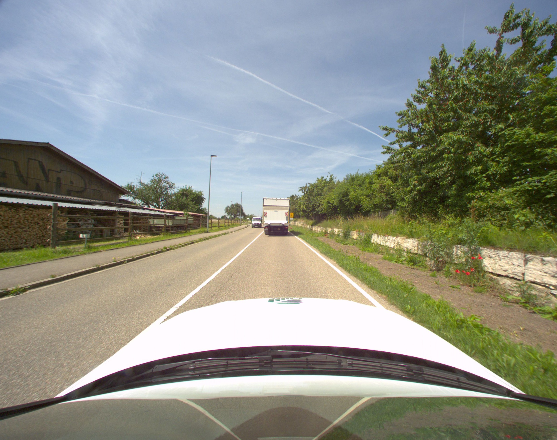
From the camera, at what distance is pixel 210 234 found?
19.5 m

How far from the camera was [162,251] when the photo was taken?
990 centimetres

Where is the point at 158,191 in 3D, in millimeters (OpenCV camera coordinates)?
(-21253, -4587, 35789)

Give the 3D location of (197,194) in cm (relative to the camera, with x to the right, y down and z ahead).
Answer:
(-1801, -511, 4416)

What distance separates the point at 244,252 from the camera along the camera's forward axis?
995 centimetres

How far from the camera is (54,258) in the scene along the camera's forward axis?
6.83m

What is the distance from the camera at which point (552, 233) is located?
5066mm

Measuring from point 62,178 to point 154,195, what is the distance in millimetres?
16055

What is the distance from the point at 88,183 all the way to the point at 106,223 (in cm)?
725

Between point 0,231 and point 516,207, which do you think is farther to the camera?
point 0,231

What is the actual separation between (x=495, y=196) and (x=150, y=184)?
130 feet

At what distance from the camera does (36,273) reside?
537 centimetres

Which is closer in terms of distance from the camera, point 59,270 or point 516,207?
point 59,270

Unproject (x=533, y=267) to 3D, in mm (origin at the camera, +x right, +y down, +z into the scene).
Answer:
(4933, 944, 4093)

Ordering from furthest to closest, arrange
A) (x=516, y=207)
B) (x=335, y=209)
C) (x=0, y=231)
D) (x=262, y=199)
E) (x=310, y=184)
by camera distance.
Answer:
(x=310, y=184)
(x=335, y=209)
(x=262, y=199)
(x=0, y=231)
(x=516, y=207)

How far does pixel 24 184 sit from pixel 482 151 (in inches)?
1012

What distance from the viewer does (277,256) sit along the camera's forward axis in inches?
349

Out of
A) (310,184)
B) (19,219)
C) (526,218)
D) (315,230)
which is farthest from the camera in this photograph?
(310,184)

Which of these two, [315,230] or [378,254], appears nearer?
[378,254]

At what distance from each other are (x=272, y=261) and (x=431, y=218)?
7337 mm

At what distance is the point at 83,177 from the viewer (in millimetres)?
18905

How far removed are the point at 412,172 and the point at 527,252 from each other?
672 centimetres

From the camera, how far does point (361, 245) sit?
38.0 feet
